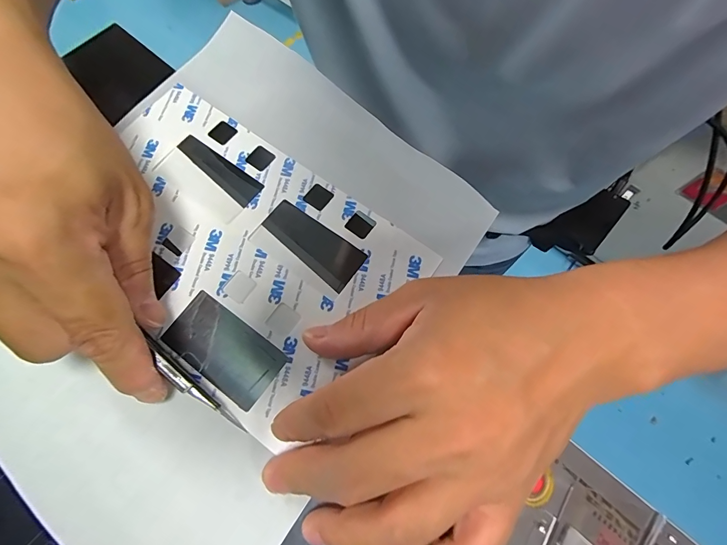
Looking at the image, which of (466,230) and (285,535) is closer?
(285,535)

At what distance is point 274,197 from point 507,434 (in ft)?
0.542

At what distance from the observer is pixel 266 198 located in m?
0.215

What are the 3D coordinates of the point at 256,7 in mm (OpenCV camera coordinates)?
(-538, -1339, 1891)

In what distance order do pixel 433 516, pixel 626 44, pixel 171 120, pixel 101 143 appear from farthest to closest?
pixel 171 120 > pixel 626 44 > pixel 101 143 > pixel 433 516

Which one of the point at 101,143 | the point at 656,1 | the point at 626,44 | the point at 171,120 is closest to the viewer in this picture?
the point at 101,143

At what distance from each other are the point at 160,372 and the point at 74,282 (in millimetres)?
52

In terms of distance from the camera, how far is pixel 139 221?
16.3 cm

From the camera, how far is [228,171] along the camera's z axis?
0.220 metres

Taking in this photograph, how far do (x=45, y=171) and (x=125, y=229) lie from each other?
0.114 ft

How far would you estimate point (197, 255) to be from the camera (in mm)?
202

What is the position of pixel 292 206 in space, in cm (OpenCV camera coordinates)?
(-4.0, -3.7, 21.3)

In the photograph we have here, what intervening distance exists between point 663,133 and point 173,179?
0.296 metres

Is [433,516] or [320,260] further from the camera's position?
[320,260]

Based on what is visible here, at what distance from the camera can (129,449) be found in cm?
17.1

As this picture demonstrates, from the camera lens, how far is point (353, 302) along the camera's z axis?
19.5 cm

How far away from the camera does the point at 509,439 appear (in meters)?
0.127

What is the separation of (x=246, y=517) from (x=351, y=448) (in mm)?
68

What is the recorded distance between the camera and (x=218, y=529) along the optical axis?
16.1cm

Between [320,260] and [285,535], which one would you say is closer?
[285,535]

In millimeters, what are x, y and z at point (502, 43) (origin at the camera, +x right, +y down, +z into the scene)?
(79, -130, 212)

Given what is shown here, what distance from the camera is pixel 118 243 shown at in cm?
16.0

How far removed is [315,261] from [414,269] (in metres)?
0.054
